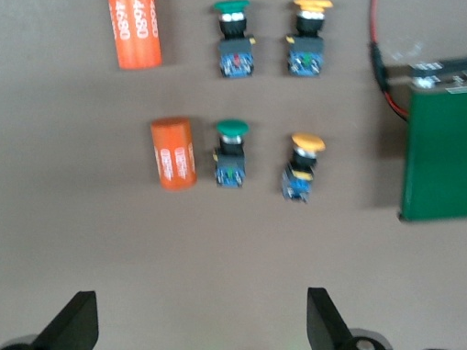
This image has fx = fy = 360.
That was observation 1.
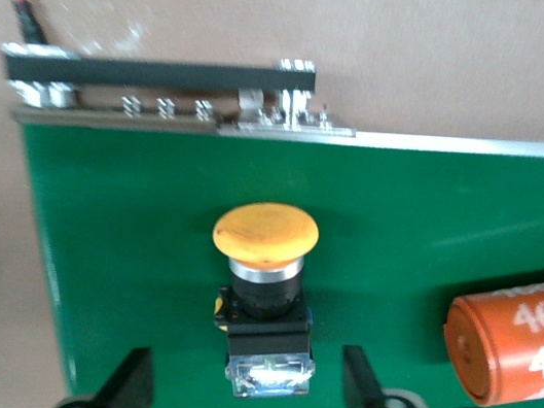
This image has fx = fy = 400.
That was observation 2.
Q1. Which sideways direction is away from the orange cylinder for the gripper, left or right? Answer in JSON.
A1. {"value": "left"}

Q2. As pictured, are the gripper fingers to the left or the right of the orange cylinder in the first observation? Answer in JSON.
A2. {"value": "right"}

